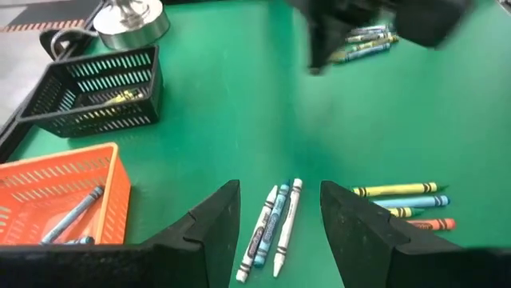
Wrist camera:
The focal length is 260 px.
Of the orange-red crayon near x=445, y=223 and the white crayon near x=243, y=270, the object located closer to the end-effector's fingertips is the white crayon.
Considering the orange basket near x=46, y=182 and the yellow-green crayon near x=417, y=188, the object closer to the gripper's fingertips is the yellow-green crayon.
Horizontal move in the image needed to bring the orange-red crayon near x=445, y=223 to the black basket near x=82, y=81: left.
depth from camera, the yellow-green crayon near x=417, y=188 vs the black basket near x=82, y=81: closer
